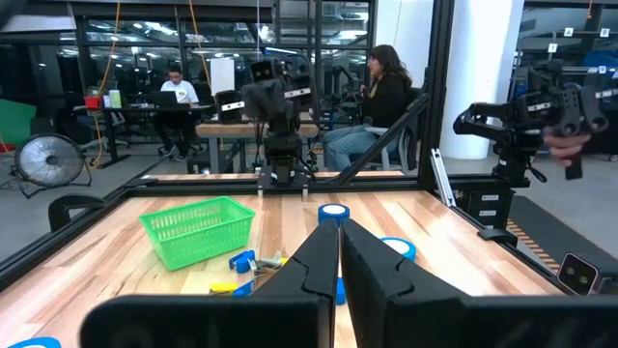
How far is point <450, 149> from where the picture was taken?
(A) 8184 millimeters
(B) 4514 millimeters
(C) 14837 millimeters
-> (B) 4514 millimeters
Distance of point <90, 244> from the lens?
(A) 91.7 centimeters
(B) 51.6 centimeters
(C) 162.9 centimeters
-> (B) 51.6 centimeters
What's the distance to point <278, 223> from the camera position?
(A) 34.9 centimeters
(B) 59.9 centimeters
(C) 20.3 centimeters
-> (B) 59.9 centimeters
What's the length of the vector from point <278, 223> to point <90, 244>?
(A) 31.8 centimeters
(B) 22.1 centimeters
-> (A) 31.8 centimeters
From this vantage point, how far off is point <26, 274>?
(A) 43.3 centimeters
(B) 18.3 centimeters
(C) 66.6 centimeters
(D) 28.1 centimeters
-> (A) 43.3 centimeters
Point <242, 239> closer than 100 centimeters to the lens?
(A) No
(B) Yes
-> (B) Yes
